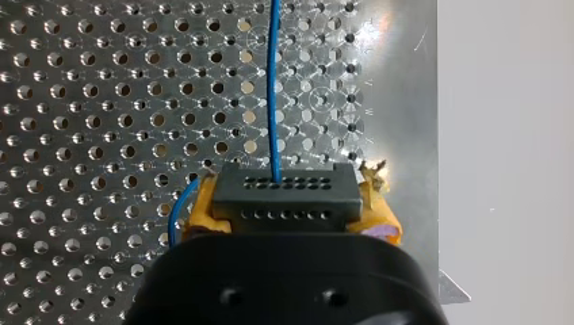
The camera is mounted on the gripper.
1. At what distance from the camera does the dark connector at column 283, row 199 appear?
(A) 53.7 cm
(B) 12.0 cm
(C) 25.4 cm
(B)
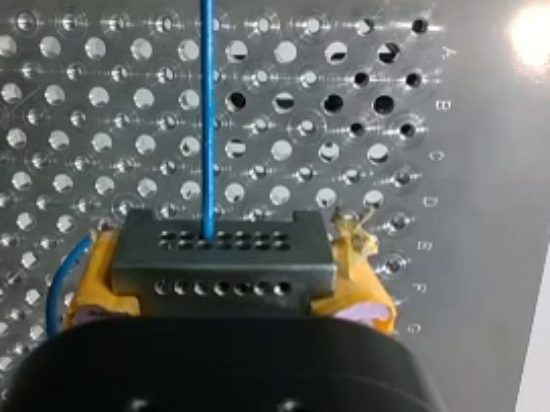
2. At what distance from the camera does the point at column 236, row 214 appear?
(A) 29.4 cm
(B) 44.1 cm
(A)
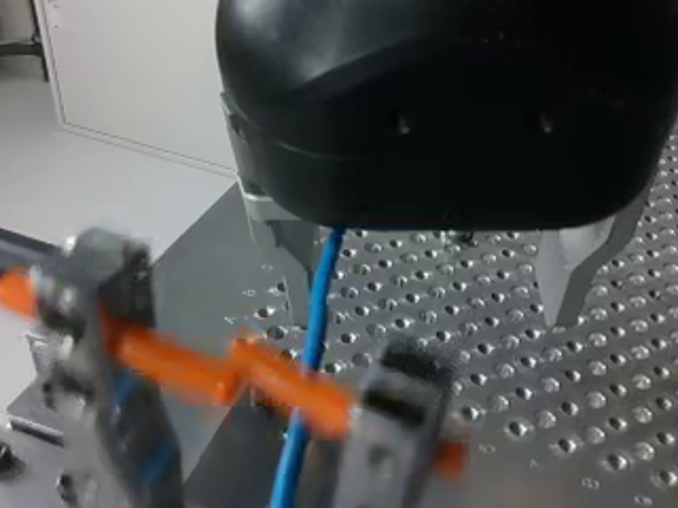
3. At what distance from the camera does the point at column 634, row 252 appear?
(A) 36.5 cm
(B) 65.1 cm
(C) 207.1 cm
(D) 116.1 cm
(A)
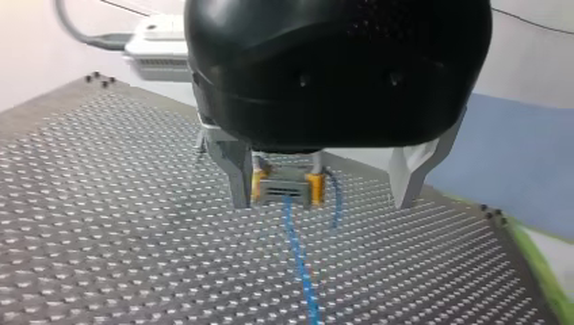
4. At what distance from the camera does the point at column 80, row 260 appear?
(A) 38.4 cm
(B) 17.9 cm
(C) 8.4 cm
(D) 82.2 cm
(A)
